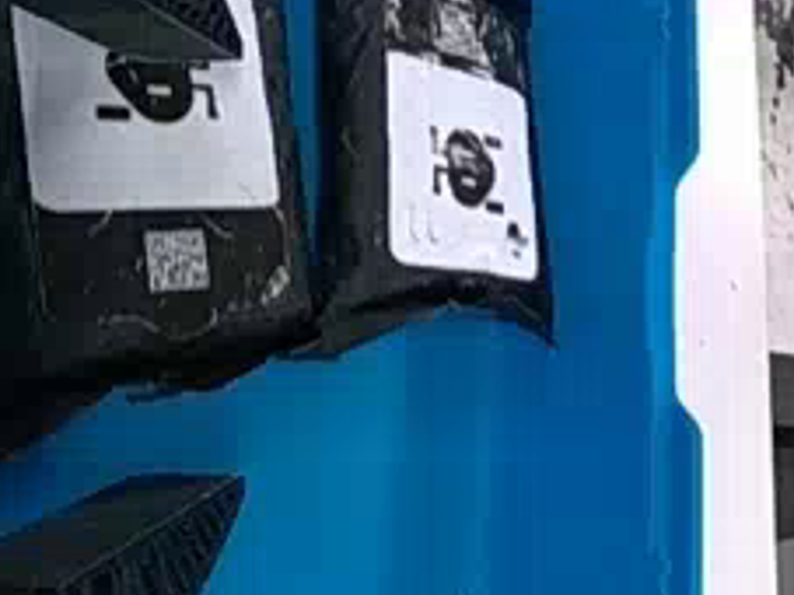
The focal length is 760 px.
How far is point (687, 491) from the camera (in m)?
0.233
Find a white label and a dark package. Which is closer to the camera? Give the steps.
White label: pixel (145, 134), depth ≈ 17.9 cm
Dark package: pixel (435, 201), depth ≈ 22.7 cm
Compare the depths: 17.9 < 22.7
Answer: white label
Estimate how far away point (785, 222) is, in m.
1.995
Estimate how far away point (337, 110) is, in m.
0.229
